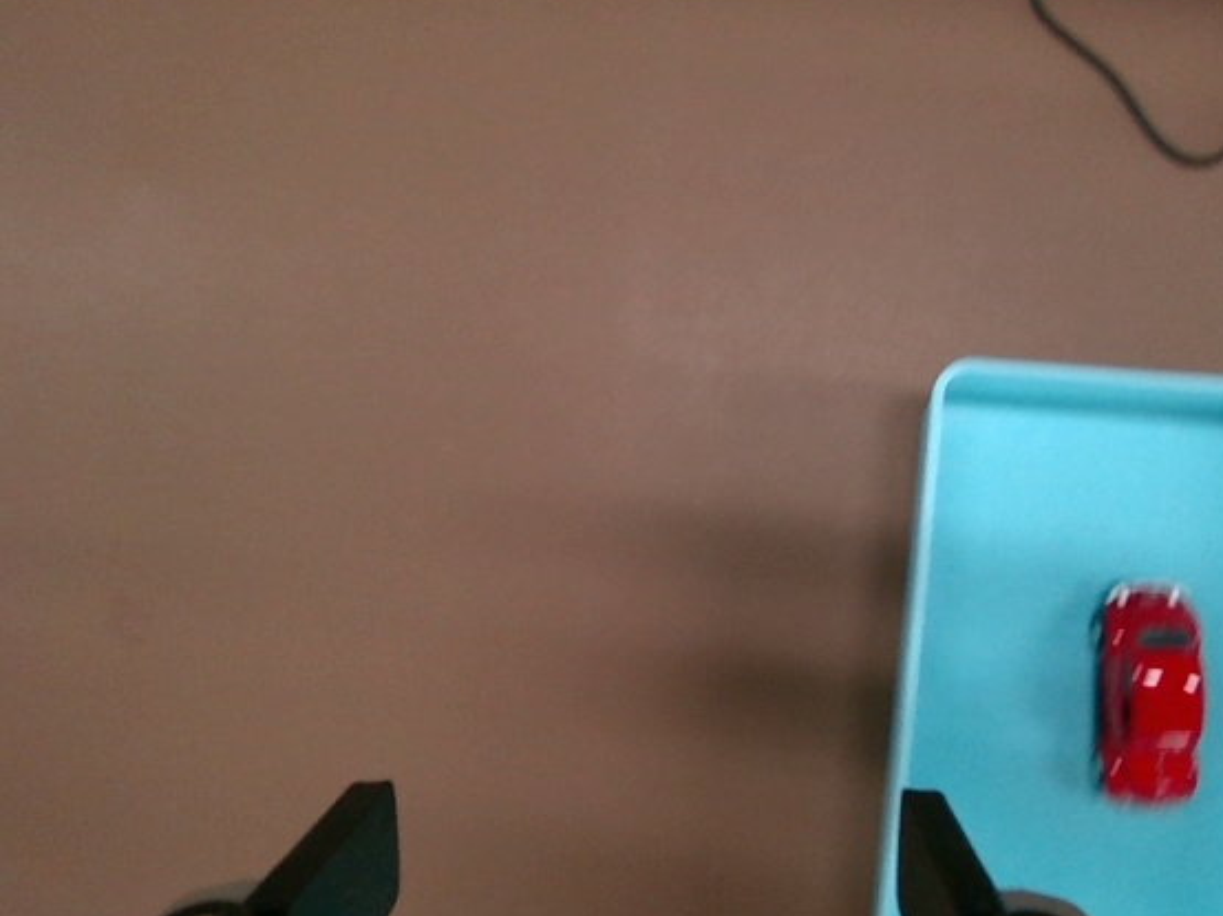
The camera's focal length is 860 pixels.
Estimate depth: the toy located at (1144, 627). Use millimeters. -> roughly 409 millimeters
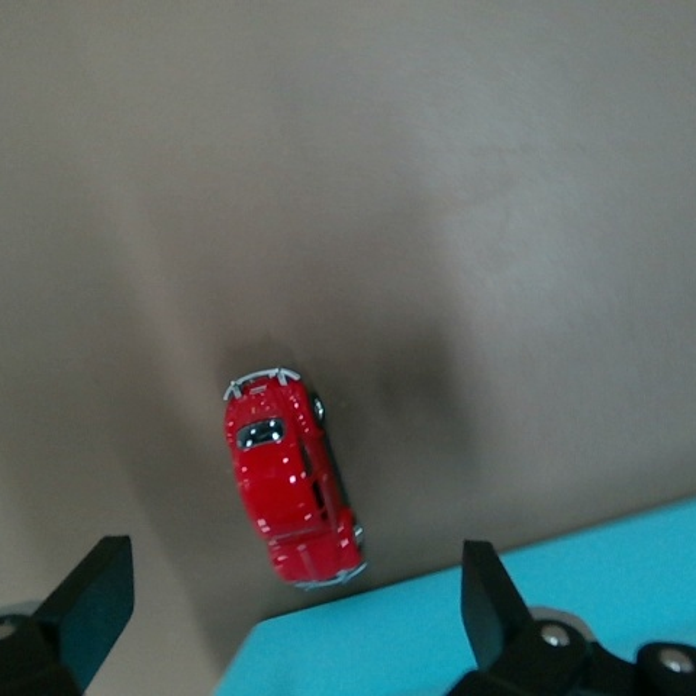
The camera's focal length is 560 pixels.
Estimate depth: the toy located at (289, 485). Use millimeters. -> roughly 244 millimeters
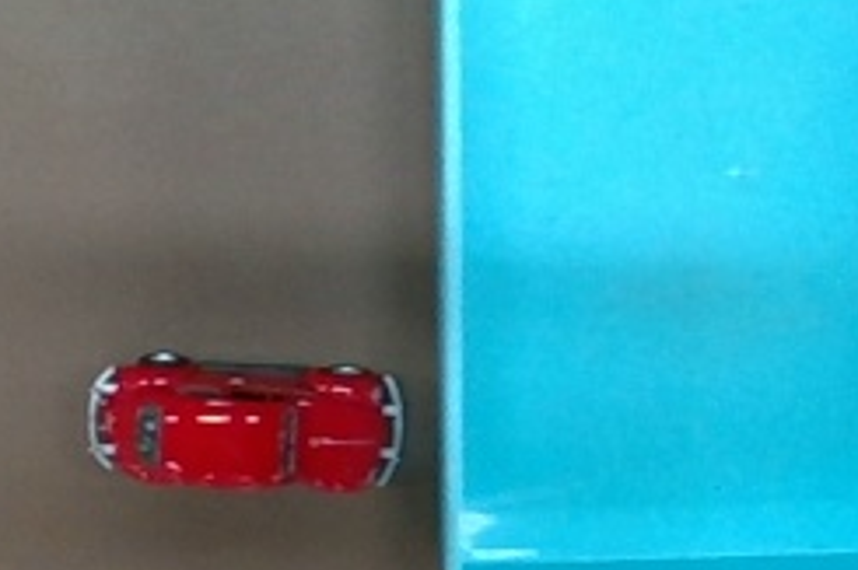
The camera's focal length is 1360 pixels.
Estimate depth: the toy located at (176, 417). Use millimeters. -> roughly 482 millimeters
